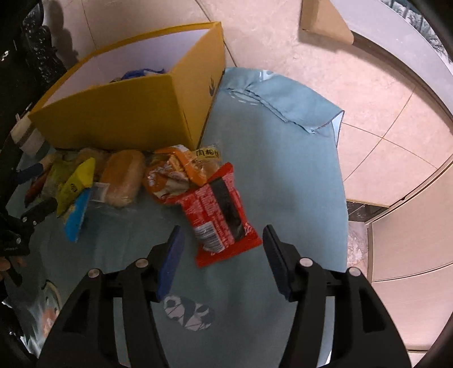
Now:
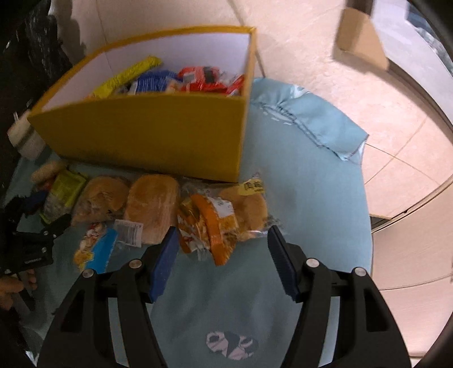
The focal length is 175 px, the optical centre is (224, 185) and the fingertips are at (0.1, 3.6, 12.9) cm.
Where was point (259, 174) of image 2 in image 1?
[216, 145]
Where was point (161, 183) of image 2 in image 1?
[128, 155]
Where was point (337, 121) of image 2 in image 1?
[307, 98]
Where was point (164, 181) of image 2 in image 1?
[131, 153]
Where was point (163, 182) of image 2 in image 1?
[130, 153]
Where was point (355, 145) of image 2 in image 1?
[326, 119]
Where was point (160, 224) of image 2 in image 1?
[122, 183]
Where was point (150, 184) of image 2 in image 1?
[121, 156]
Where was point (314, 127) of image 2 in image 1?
[279, 105]
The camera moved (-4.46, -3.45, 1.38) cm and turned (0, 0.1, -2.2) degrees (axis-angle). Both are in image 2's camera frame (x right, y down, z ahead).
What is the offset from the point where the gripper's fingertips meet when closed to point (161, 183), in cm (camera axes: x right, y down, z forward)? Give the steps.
In image 1: (128, 155)
Lens distortion: too large to triangulate
Depth ~ 15.8 cm
Right of the camera ~ -6.0 cm
Down from the camera ~ -0.1 cm
Offset = (right, down, depth) - fingertips = (-6.0, -0.1, 15.8) - (0.1, 3.6, 12.9) = (-6.1, -3.7, 2.9) cm
Is that point where the fingertips would close? no
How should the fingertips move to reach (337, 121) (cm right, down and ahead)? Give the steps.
In image 1: (307, 98)
Lens distortion: too large to triangulate
Depth ~ 23.5 cm
Right of the camera ~ 19.1 cm
Down from the camera ~ -10.8 cm
Offset = (right, down, depth) - fingertips = (19.1, -10.8, 23.5) - (0.1, 3.6, 12.9) = (19.0, -14.4, 10.6) cm
Is that point where the fingertips would close? no
